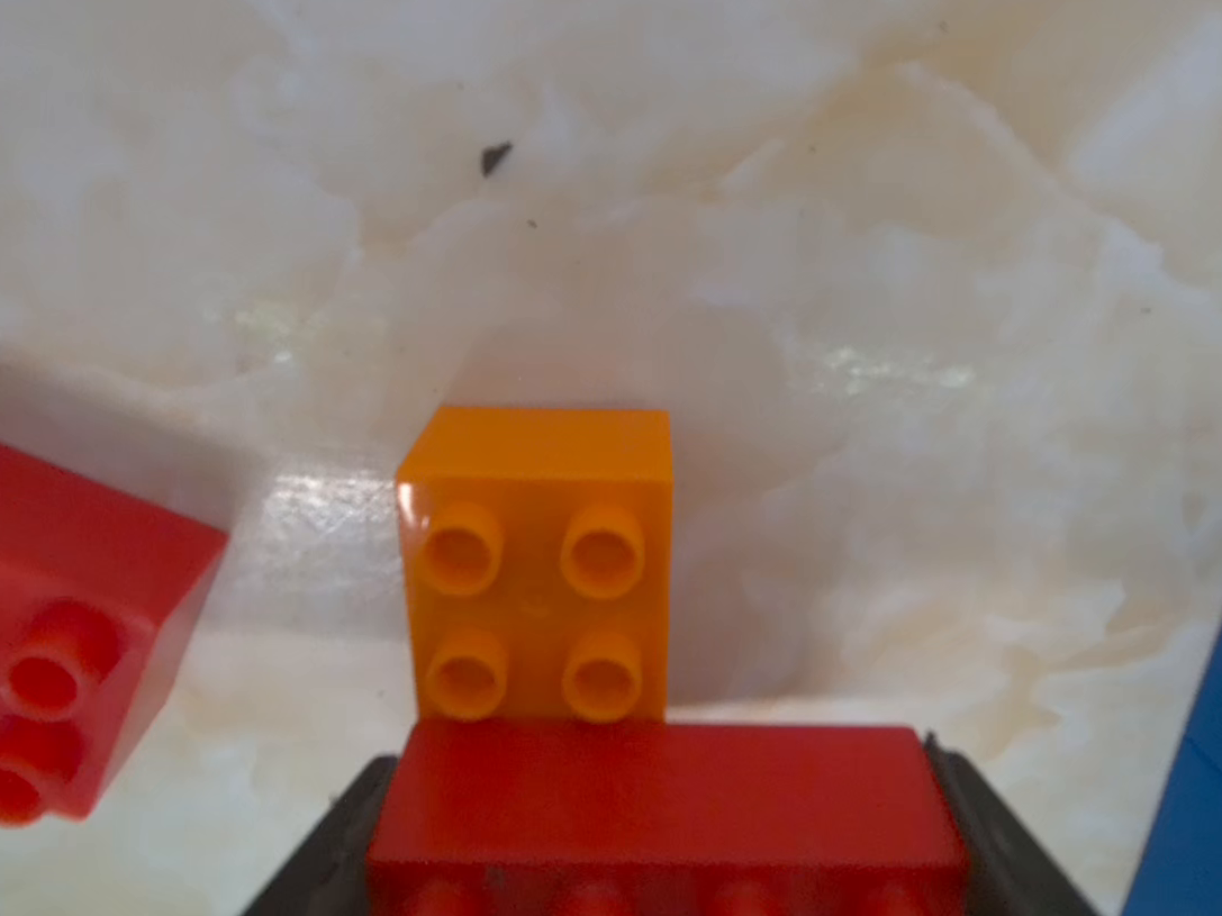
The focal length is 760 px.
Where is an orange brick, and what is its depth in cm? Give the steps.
Position in the image: (537, 567)
Endpoints: (403, 562), (670, 566)
Span in pixels = sqrt((670 - 403)**2 + (566 - 562)**2) = 267 px
True span ~ 2.9 cm
Depth = focal length * true span / span in pixels = 760 * 2.9 / 267 = 8.3 cm
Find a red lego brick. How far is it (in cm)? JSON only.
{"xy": [668, 854], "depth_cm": 7.4}
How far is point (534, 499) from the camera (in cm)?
8.3
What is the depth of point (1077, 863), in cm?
14.1
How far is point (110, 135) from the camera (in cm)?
8.7
